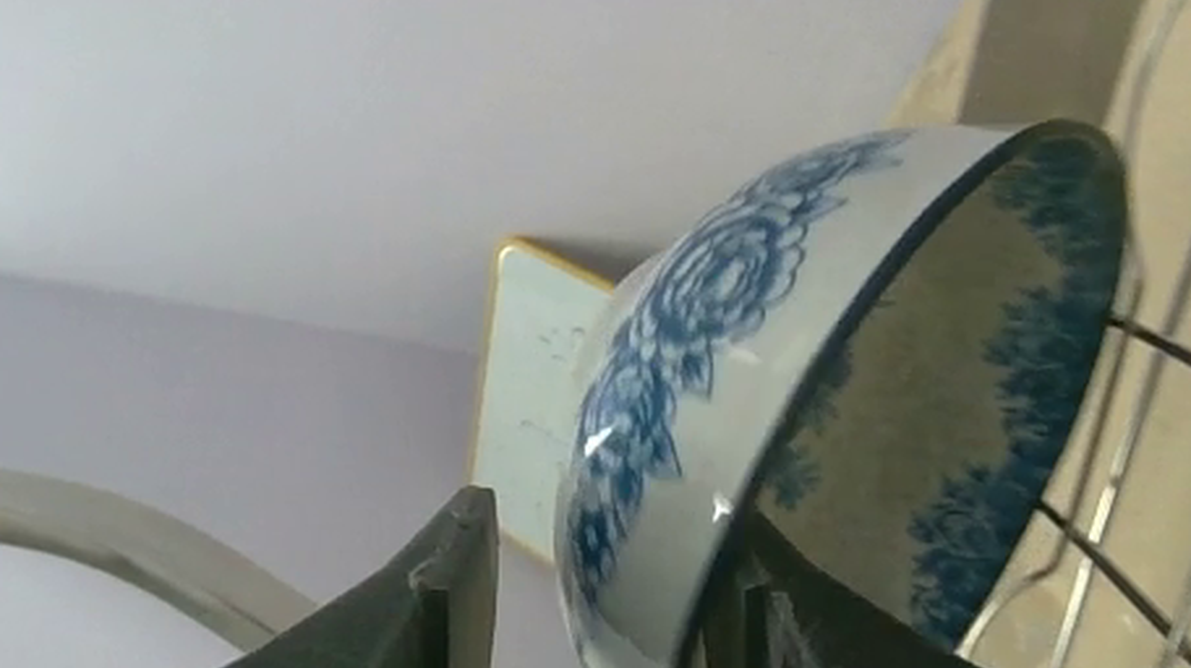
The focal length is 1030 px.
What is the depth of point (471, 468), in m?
0.904
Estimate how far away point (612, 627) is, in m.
0.125
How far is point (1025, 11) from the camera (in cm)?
19.1
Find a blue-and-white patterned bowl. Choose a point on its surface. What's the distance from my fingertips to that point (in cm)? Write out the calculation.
Where the fingertips would meet: pixel (597, 506), depth ≈ 15.0 cm
Blue-and-white patterned bowl: pixel (805, 371), depth ≈ 10.5 cm
Ahead = object depth - fingertip depth = 10.5 - 15.0 = -4.5 cm
Right of the fingertips ≈ 2.2 cm
Down from the fingertips ≈ -1.8 cm
Straight-line distance = √(ahead² + right² + down²) = √((-4.5)² + 2.2² + (-1.8)²) = 5.3 cm
